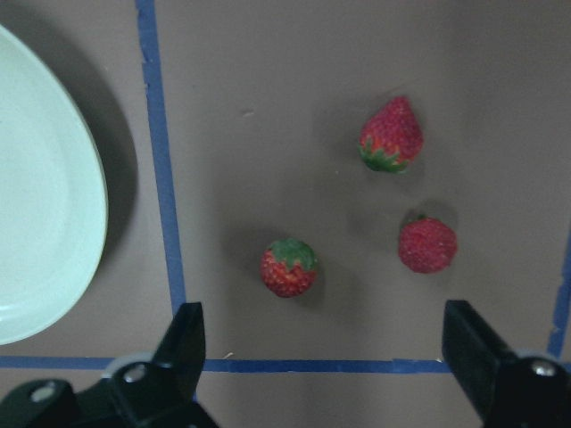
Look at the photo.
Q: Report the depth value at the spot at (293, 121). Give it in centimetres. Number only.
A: 22.6
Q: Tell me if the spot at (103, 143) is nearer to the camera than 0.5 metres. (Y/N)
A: Y
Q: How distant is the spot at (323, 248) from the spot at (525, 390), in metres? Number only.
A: 0.161
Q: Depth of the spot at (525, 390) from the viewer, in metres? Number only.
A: 0.093
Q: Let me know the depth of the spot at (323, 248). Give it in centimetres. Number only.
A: 24.9
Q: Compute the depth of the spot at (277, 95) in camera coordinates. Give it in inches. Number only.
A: 8.7
